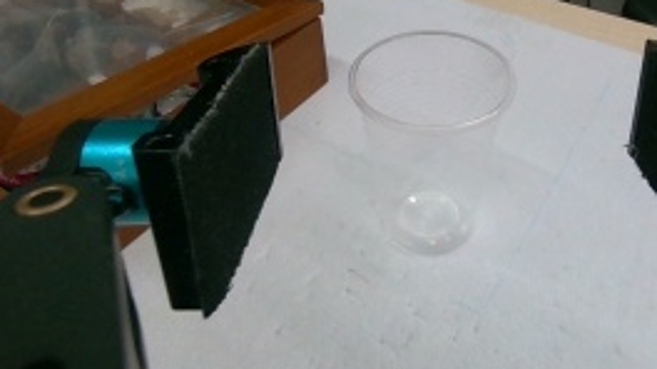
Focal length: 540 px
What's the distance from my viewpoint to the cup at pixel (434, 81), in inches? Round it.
10
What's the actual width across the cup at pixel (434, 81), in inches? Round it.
2
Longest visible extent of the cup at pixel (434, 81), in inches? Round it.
4
